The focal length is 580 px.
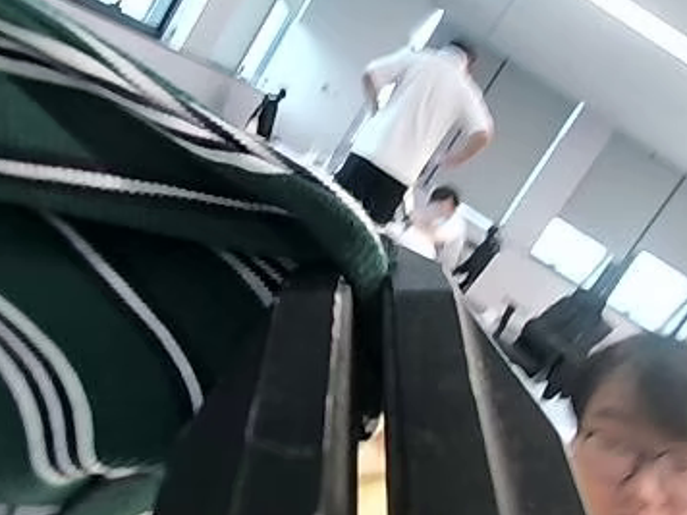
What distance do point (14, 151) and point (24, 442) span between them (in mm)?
47

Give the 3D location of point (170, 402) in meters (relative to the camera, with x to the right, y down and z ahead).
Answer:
(-0.028, 0.024, 0.096)

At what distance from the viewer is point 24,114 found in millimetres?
83

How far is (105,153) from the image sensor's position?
0.282ft

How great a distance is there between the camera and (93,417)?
3.87 inches

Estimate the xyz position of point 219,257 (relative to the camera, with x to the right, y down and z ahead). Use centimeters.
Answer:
(-2.0, 0.0, 9.3)

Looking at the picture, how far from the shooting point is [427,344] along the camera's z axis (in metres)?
0.07

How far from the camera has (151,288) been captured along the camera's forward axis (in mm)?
93

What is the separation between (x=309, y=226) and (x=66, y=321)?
0.04 meters

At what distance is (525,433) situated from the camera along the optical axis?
0.06 m

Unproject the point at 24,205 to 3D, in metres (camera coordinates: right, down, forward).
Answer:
(-0.046, -0.008, 0.086)

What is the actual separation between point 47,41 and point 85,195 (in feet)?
0.07

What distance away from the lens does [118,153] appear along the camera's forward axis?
0.283 feet

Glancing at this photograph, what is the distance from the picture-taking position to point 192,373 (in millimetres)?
95

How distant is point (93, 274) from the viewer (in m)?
0.09
